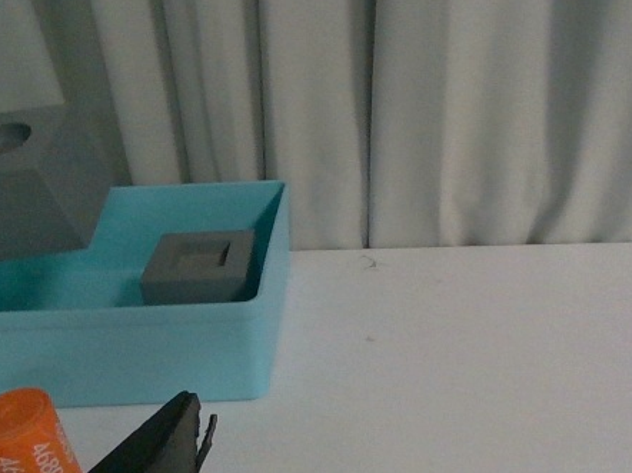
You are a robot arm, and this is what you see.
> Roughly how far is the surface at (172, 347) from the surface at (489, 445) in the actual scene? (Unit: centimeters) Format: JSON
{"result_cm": 25.4}
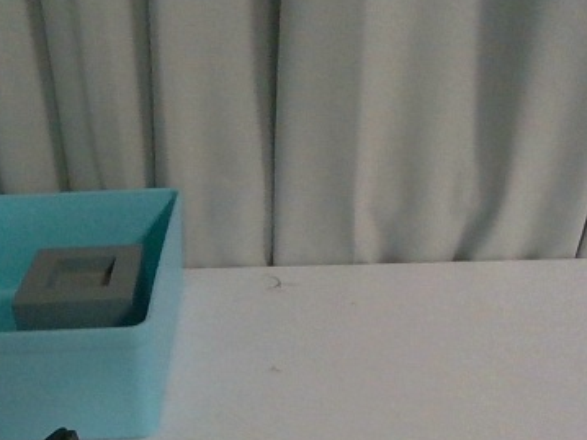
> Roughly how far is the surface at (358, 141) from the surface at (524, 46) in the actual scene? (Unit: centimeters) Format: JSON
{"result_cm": 16.4}
